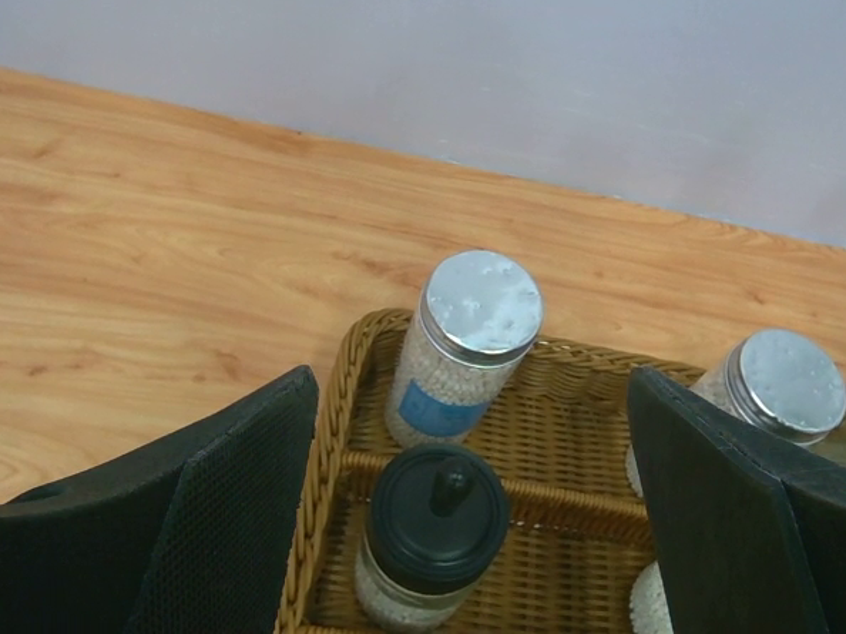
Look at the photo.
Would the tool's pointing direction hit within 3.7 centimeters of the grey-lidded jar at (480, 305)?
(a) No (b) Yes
a
